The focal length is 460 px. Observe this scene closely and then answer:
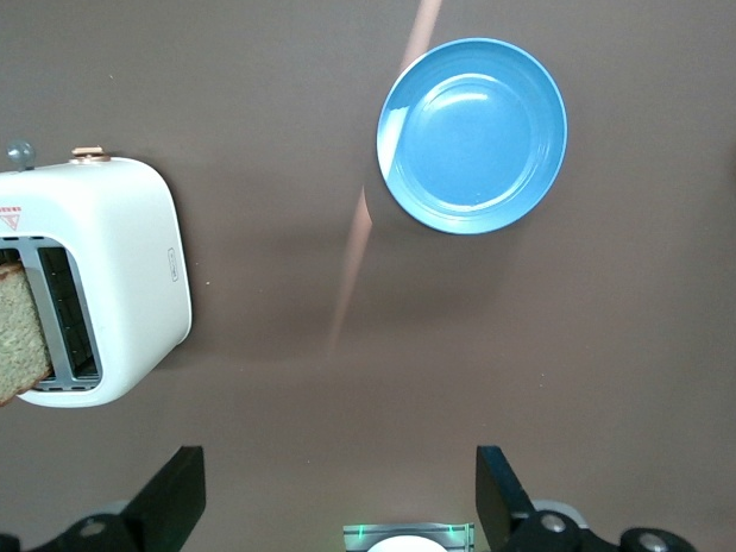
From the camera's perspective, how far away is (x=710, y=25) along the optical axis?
46.2 centimetres

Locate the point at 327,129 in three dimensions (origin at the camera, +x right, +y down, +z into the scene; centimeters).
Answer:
(-4.4, -16.1, 50.7)

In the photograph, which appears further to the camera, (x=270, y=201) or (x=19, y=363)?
(x=270, y=201)

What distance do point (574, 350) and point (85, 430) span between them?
2.217 ft

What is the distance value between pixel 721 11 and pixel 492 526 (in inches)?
22.36

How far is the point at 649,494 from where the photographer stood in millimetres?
643

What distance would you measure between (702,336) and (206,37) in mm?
677

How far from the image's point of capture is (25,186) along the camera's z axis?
1.237 feet

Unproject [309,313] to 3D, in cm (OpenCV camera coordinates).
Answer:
(-7.3, 4.7, 57.6)

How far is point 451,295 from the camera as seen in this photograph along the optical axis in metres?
0.562

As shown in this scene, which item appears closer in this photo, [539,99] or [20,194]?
[20,194]

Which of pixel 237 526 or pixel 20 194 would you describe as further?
pixel 237 526

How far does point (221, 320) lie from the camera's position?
1.914 ft

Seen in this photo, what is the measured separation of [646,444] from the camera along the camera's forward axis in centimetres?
61.9

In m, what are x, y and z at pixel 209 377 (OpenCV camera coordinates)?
(-0.210, 0.135, 0.611)

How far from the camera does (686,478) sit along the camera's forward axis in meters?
0.633

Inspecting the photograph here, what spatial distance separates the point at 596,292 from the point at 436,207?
22.4 cm

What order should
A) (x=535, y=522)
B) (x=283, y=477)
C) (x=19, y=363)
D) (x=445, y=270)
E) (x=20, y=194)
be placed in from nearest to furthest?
(x=535, y=522) < (x=20, y=194) < (x=19, y=363) < (x=445, y=270) < (x=283, y=477)

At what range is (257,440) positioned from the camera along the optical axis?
639 millimetres

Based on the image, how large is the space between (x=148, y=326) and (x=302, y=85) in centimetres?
29.8

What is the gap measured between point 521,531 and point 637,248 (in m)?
0.526

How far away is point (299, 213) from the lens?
1.764 ft

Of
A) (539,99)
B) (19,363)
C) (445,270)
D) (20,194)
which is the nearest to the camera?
(20,194)
